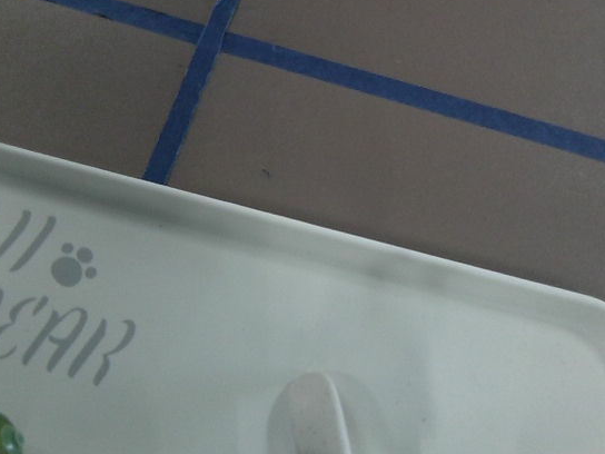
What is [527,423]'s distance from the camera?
183mm

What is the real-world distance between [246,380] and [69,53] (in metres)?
0.153

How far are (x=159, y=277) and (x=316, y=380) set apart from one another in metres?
0.069

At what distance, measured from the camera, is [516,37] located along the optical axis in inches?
8.76

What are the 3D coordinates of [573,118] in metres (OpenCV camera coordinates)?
(0.115, -0.046, 0.213)

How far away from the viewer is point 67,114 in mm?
213

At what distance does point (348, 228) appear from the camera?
0.662 ft

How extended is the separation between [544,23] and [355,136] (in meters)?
0.102

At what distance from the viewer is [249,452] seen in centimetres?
18.1

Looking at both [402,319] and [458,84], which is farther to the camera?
[458,84]

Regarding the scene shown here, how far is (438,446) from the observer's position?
0.181 m

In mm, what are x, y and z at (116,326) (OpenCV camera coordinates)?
(-68, 36, 191)

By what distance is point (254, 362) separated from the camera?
188 millimetres

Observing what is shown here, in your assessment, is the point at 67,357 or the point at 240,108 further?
the point at 240,108

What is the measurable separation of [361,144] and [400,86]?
32mm

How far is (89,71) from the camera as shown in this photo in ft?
0.714

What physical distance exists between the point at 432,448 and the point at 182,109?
0.161 meters

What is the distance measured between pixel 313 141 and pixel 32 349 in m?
0.130

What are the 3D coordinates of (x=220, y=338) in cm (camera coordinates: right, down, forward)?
(-3.0, 4.1, 19.0)

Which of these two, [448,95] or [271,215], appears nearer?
[271,215]

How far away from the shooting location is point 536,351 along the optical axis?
18.8 centimetres
